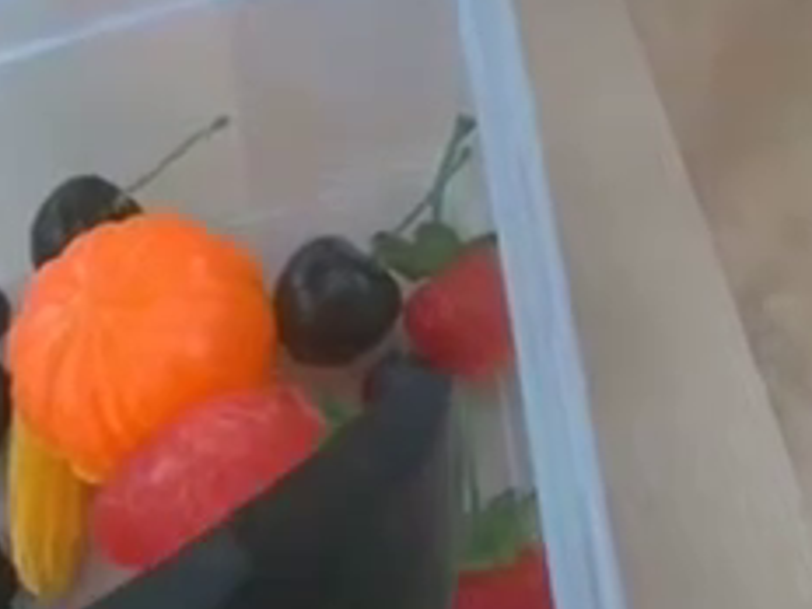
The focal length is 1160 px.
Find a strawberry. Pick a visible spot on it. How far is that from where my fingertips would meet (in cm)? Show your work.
Where the fingertips would meet: pixel (652, 472), depth ~ 10.9 cm
Strawberry: pixel (243, 435), depth ~ 18.6 cm
Forward = object depth - fingertip depth = 18.6 - 10.9 = 7.7 cm
Right of the fingertips ~ -5.8 cm
Down from the fingertips ~ 0.7 cm
Distance = sqrt(forward**2 + right**2 + down**2) = sqrt(7.7**2 + (-5.8)**2 + 0.7**2) = 9.7 cm
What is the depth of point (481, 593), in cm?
19.1
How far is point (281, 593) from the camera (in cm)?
6.7
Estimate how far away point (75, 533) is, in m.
0.21
